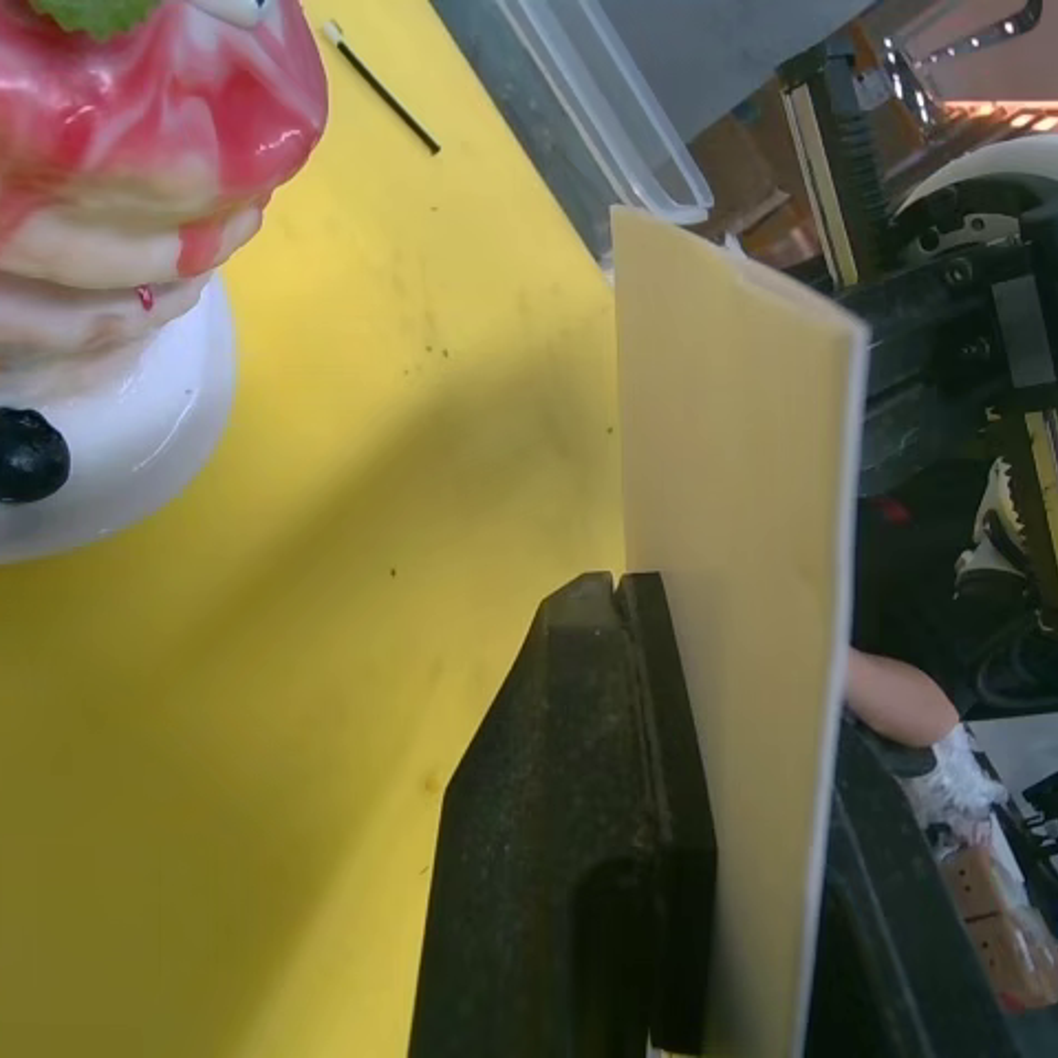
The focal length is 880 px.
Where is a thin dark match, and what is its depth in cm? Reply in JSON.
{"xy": [333, 31], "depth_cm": 30.6}
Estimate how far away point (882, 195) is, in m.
0.171
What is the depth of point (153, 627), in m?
0.136
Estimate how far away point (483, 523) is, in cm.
23.8
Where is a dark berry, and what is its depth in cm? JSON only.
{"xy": [20, 461], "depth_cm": 11.1}
